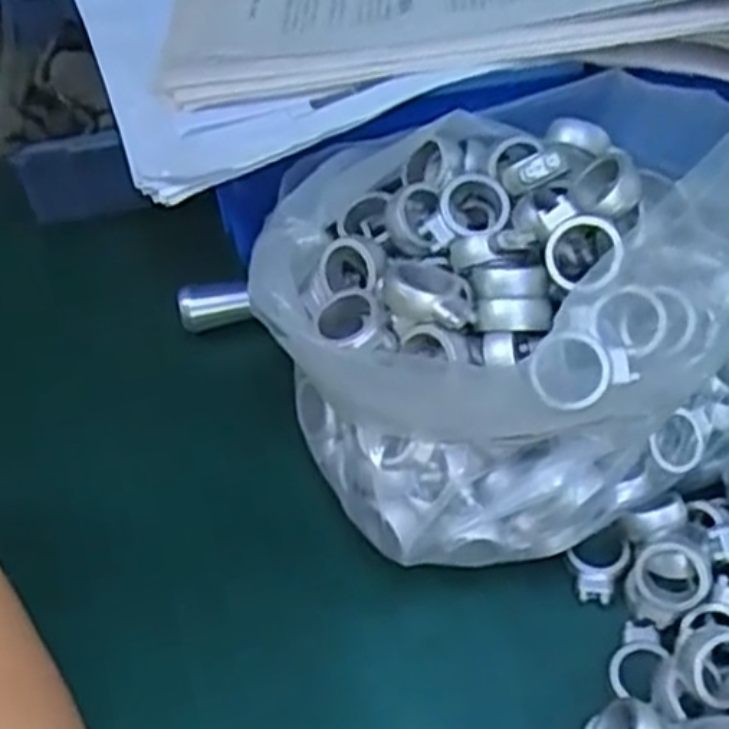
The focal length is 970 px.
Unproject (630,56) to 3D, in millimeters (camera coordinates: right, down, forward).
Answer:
(109, -126, 394)

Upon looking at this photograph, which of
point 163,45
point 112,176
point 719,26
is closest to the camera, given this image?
point 719,26

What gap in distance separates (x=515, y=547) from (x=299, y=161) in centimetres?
17.1

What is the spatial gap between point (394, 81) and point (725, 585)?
9.26 inches

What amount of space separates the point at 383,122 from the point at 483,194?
0.201 ft

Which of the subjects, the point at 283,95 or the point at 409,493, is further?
the point at 283,95

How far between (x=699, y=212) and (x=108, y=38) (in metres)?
0.297

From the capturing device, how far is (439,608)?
36.9cm

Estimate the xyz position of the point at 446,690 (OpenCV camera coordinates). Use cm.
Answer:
(3.0, 11.9, 35.2)

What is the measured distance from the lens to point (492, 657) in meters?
0.356

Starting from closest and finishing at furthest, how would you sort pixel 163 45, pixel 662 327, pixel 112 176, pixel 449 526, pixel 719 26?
pixel 662 327 < pixel 449 526 < pixel 719 26 < pixel 163 45 < pixel 112 176

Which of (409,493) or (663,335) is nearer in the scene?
(663,335)

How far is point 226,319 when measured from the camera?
1.478ft

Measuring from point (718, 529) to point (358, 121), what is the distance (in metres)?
0.210

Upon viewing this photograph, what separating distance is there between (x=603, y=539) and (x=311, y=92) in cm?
21.7

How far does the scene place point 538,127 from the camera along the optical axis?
37.1 cm

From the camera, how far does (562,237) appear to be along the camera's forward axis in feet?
1.056

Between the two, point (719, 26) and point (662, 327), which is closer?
point (662, 327)

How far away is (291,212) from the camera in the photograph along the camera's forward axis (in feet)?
1.182

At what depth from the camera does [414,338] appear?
325 millimetres

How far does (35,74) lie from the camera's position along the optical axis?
0.509m

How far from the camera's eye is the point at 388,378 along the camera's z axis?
32.4cm

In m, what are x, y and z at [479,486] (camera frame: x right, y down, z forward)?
(0.041, 0.044, 0.347)
